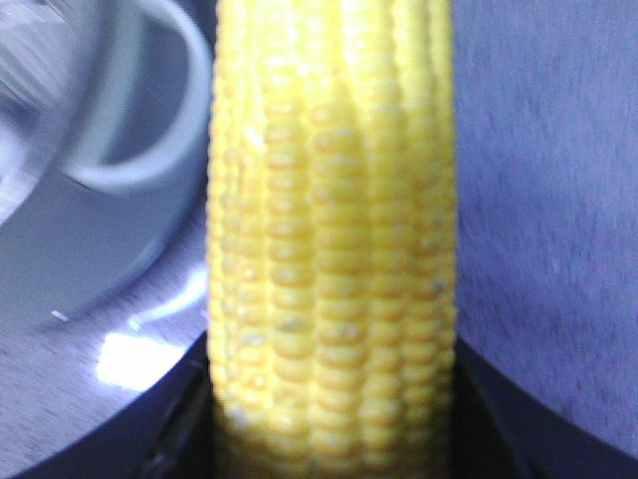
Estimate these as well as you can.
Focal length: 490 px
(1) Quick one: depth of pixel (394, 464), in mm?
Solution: Looks like 75 mm.
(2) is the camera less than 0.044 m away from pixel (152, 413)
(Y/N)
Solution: N
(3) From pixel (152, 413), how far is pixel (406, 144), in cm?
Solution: My estimate is 5.5 cm.
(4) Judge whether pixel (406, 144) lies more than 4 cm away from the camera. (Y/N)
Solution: Y
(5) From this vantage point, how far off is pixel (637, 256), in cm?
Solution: Estimated at 27.4 cm.
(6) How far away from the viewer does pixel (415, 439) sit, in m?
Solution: Its depth is about 0.074 m.
